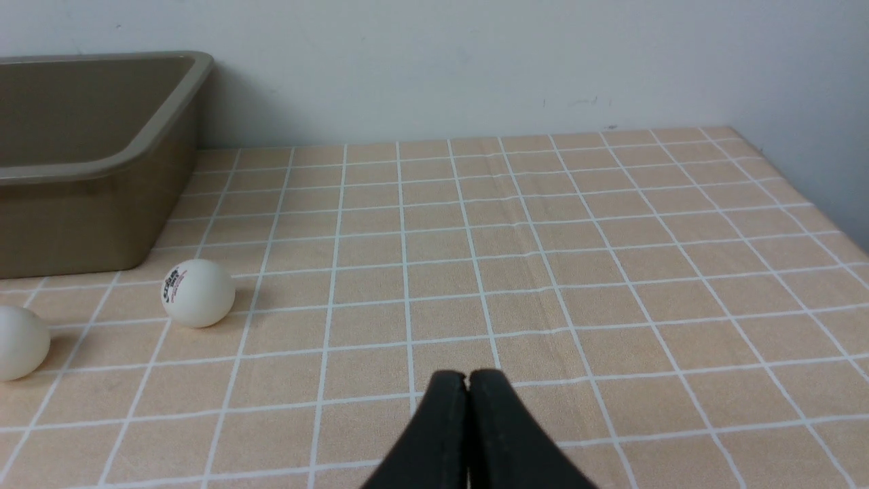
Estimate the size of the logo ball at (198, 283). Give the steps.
Real size: about 4.0 cm
Edges: (198, 259), (198, 327)
Size in pixels = 327 - 259 = 68 px
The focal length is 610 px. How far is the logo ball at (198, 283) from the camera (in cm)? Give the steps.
Depth = focal length * real size / size in pixels = 610 * 4.0 / 68 = 35.9 cm
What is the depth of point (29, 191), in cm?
35.5
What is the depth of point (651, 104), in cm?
58.2
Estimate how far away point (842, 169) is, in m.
0.63
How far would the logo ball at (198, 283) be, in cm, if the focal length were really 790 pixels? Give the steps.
Depth = focal length * real size / size in pixels = 790 * 4.0 / 68 = 46.5 cm
